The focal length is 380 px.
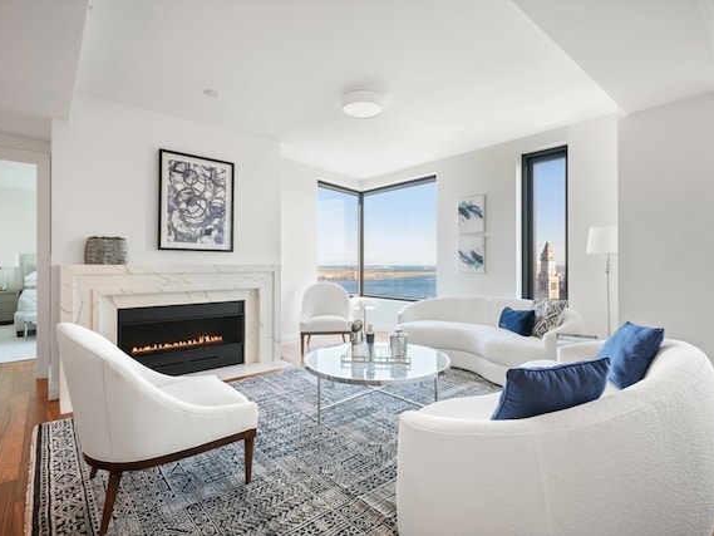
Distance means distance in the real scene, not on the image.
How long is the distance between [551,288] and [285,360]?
332cm

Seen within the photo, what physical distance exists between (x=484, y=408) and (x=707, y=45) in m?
2.37

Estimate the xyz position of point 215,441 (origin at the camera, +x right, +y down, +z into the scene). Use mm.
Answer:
(-696, 851, 1863)

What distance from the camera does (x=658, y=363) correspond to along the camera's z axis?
165cm

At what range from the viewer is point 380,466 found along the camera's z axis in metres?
2.16

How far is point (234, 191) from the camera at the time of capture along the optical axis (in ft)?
13.8

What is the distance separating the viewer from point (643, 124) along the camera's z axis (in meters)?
2.93

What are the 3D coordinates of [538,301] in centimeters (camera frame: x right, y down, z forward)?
(190, 35, 389)

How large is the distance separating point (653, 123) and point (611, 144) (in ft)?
3.16

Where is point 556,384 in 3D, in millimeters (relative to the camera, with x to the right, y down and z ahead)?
(664, 388, 1240)

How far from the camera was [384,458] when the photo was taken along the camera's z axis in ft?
7.35

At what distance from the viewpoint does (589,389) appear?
4.20ft

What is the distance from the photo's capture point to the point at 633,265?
2996 millimetres

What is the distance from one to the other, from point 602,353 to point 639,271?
3.83 ft

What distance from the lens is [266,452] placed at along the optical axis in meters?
2.34

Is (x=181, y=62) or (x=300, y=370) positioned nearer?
(x=181, y=62)

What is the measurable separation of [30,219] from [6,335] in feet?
7.83

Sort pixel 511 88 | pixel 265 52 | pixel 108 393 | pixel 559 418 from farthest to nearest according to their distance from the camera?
pixel 511 88 > pixel 265 52 > pixel 108 393 > pixel 559 418

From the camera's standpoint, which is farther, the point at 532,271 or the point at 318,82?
the point at 532,271

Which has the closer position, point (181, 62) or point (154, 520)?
point (154, 520)

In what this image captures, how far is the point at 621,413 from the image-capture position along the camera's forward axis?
1.14m

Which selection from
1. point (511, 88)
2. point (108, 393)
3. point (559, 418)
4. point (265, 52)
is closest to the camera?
point (559, 418)

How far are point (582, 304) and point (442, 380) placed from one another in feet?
5.99
